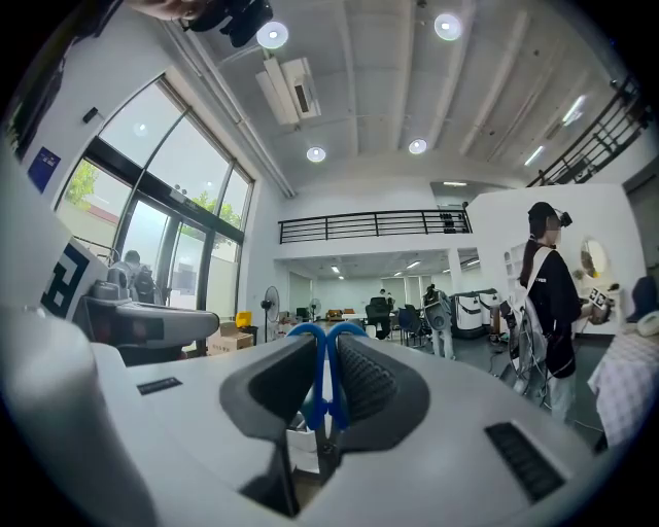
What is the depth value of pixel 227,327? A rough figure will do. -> 227 cm from the camera.
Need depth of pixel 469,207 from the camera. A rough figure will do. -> Approximately 349 cm.
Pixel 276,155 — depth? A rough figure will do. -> Pixel 276,155 sits about 453 cm away.
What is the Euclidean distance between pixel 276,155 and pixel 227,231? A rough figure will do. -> approx 334 cm
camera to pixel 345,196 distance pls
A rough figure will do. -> Roughly 473 cm.
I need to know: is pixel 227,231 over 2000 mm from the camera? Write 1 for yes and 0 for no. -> 1
